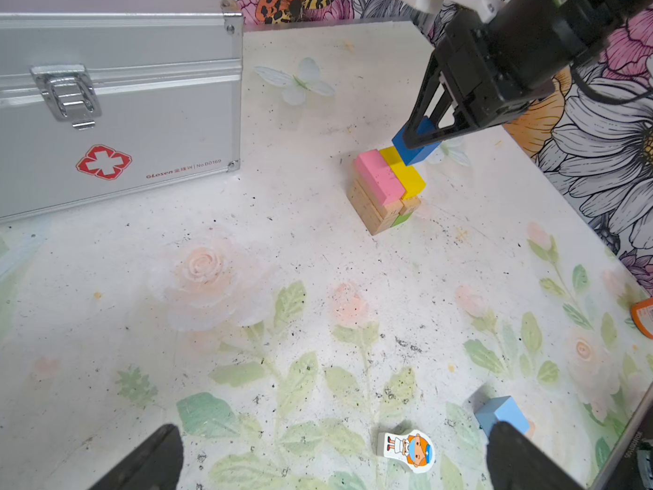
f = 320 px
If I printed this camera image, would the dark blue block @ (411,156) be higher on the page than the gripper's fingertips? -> Yes
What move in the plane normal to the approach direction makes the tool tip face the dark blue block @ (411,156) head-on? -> 7.9 cm to the right; 3.5 cm up
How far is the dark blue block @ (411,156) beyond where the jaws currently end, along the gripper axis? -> Approximately 26.7 cm
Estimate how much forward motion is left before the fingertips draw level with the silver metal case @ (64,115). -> Approximately 18.4 cm
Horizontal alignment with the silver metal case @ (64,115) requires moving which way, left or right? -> Left
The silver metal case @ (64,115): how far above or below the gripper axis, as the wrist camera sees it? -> 7.5 cm up
